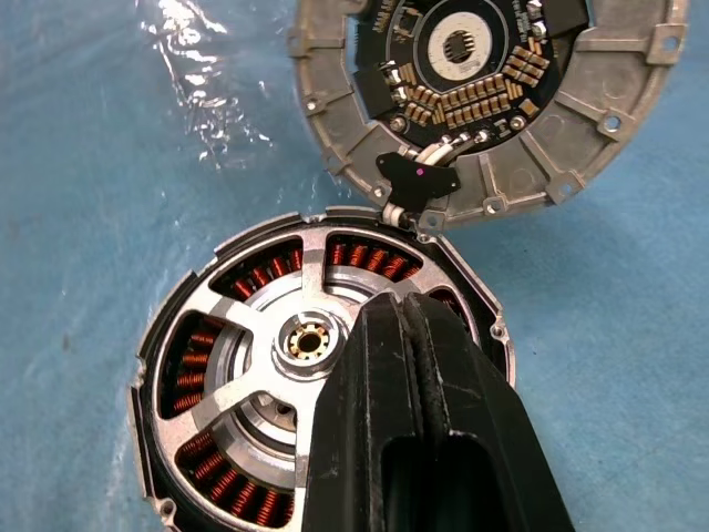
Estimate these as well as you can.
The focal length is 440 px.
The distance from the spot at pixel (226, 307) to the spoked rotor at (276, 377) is 0.02 metres.
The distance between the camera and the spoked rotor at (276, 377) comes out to 0.09 metres.
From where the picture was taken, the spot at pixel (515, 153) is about 0.11 metres away.
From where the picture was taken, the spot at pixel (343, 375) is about 0.07 metres away.
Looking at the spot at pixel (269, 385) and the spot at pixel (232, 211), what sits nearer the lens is the spot at pixel (269, 385).
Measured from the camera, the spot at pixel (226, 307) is 0.10 metres away.
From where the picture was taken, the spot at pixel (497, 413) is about 0.06 metres away.
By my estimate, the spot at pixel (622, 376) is 0.12 metres from the camera.
